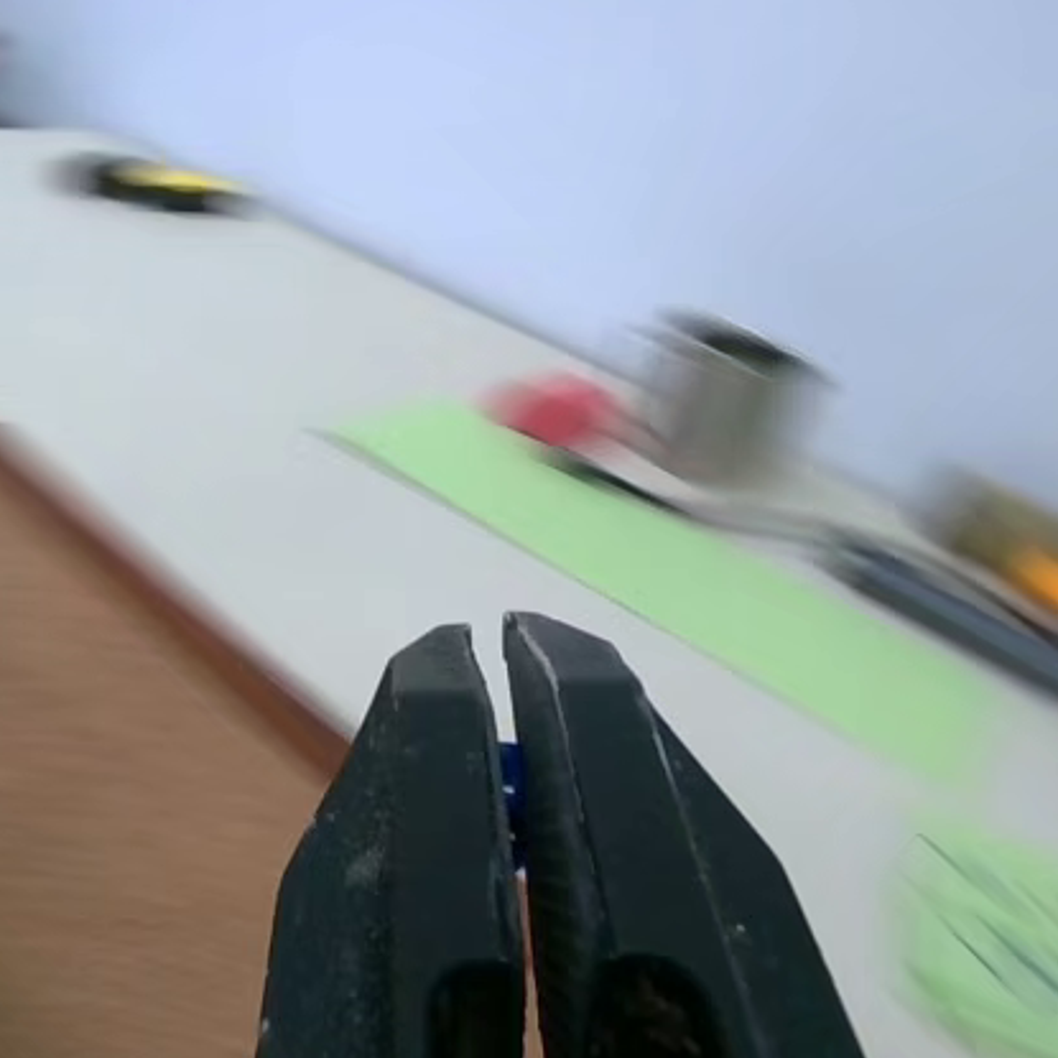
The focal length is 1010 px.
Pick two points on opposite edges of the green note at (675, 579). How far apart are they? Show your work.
Physical span ≈ 29.8 cm
Opposite edges: (368, 421), (985, 738)
Apparent span = √((985 - 368)² + (738 - 421)²) = 694 px
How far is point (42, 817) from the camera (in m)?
0.23
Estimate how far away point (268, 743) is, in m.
0.27
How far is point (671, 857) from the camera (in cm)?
6.5
